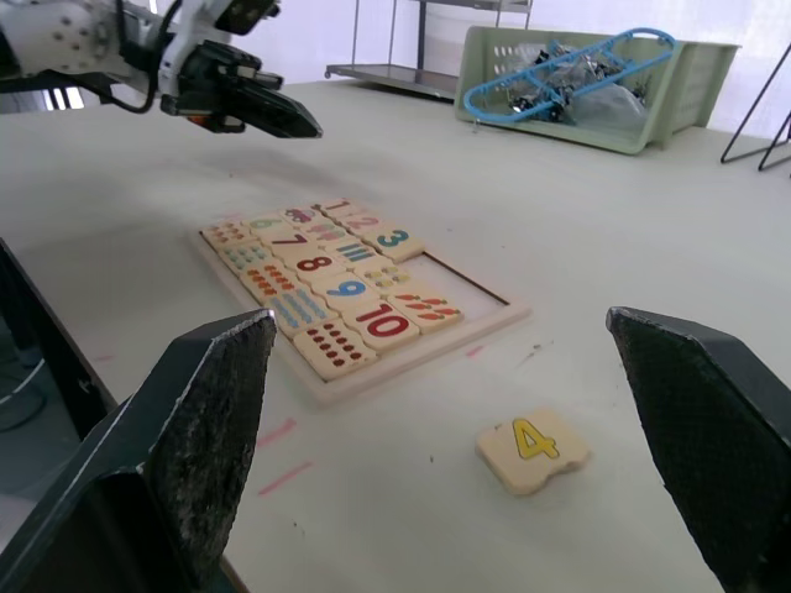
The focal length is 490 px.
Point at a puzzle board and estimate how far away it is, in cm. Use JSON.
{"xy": [368, 305], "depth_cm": 25.4}
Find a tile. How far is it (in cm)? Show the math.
Location: (525, 450)
Endpoints: (515, 417), (548, 478)
Size in pixels = sqrt((548 - 515)^2 + (478 - 417)^2) = 69 px
True size ≈ 2.7 cm
Depth = focal length * true size / size in pixels = 490 * 2.7 / 69 = 19.2 cm
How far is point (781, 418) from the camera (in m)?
0.060
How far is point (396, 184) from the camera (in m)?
0.423
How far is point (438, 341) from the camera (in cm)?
23.4
